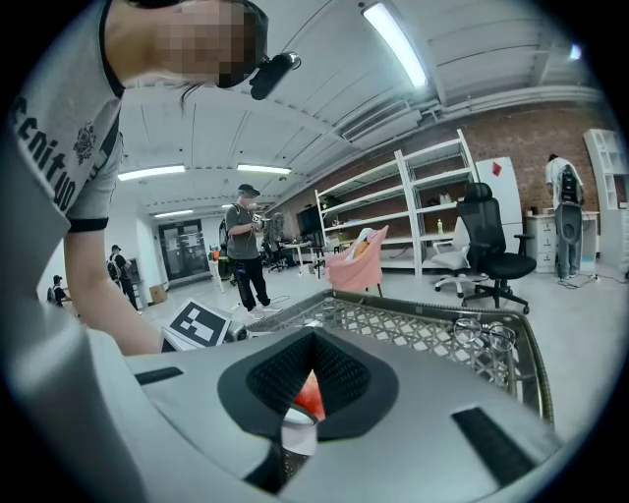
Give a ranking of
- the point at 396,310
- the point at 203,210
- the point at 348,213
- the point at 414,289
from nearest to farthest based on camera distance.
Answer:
1. the point at 396,310
2. the point at 414,289
3. the point at 348,213
4. the point at 203,210

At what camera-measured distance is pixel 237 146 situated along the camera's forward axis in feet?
6.563

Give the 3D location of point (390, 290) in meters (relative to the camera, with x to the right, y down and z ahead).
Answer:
(0.912, 0.461, 1.637)

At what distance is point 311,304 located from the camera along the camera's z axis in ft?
1.588

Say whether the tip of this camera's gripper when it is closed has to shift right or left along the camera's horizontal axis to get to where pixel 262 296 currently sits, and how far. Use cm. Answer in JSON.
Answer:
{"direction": "left", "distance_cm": 63.7}

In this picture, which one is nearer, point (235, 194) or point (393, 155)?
point (393, 155)

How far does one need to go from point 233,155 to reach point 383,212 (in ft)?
9.593

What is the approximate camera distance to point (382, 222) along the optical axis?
2.573m

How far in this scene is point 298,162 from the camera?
117.61 inches

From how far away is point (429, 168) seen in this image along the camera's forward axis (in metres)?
1.789

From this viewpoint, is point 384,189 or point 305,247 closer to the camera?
point 384,189

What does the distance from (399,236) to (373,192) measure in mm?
952

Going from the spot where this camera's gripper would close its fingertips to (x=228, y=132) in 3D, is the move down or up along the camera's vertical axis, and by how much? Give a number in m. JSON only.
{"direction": "up", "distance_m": 1.771}

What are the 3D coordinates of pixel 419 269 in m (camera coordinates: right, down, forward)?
(1.416, 0.240, 1.760)

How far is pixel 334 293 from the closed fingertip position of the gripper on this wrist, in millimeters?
432

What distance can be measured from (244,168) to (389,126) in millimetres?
2440

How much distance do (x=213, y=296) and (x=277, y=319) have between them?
10.379ft

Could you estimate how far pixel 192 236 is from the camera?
14.165 ft

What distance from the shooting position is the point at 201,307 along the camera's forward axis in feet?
0.487

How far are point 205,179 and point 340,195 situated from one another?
9.673 ft

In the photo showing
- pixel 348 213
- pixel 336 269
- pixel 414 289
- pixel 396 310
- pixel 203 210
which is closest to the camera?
pixel 396 310

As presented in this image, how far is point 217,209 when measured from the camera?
13.769ft

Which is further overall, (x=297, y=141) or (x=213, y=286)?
(x=213, y=286)

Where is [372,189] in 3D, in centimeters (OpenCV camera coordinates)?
(110.8, -119.5, 258.6)

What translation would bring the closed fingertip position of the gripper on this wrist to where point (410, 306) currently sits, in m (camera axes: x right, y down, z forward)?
(0.256, 0.088, 0.228)

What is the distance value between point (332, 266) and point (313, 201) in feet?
9.728

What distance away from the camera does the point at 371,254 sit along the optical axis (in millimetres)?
1256
